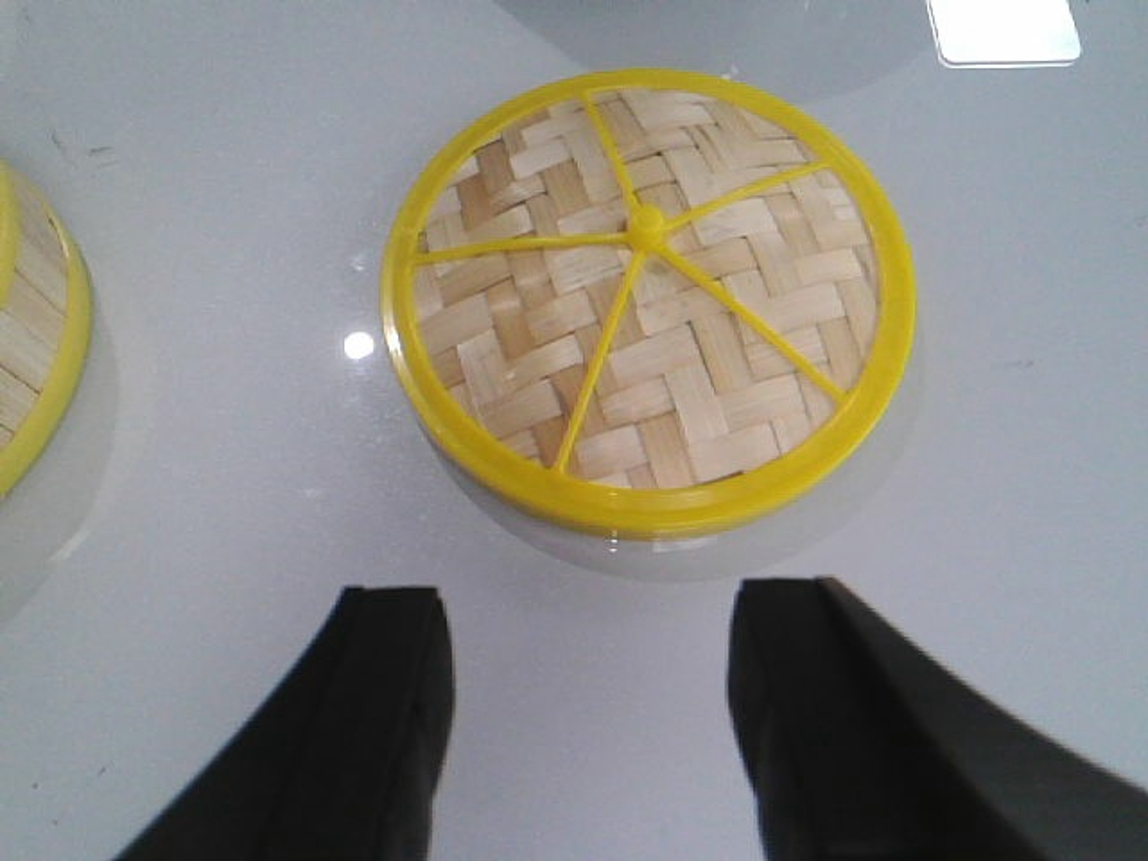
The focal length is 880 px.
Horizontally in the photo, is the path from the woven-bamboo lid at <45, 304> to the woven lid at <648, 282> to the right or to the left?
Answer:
right
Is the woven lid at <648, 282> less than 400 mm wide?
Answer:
yes
